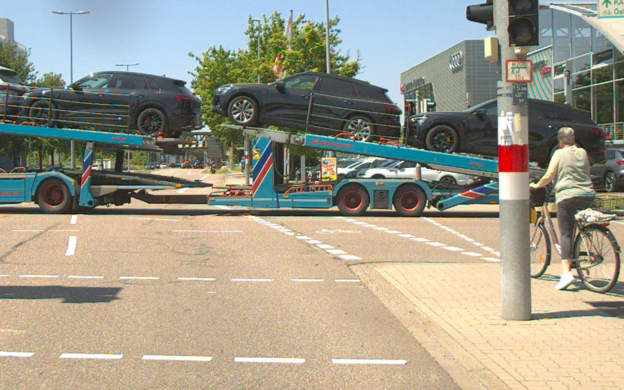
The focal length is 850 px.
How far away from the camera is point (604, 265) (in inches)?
177

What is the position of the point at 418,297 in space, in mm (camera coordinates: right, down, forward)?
(1128, 1032, 9225)

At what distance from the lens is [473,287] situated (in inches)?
388

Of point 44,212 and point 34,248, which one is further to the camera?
point 44,212

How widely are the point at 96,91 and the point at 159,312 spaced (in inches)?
555

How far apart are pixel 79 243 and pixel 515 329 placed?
337 inches

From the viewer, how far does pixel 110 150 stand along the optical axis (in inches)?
831

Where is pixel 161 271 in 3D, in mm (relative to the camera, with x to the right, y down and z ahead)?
(-1937, 948, 10918)

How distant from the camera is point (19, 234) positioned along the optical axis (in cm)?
1540

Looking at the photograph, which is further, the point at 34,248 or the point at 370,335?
the point at 34,248

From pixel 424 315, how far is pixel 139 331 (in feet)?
8.96

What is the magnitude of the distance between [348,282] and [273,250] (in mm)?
3230

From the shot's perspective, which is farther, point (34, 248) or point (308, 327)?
point (34, 248)

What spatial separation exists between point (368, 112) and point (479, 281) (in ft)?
37.2

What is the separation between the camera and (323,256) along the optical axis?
41.4 ft

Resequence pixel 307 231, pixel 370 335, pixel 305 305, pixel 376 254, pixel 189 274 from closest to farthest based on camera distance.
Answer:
pixel 370 335 < pixel 305 305 < pixel 189 274 < pixel 376 254 < pixel 307 231

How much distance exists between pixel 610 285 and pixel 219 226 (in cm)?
1355

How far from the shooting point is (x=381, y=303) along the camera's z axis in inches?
352

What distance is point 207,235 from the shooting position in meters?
15.6

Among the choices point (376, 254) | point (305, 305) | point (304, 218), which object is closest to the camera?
point (305, 305)

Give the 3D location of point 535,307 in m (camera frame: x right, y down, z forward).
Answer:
(2.07, 0.98, 8.10)

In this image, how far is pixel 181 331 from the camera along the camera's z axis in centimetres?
737

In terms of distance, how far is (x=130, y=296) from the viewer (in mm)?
9005
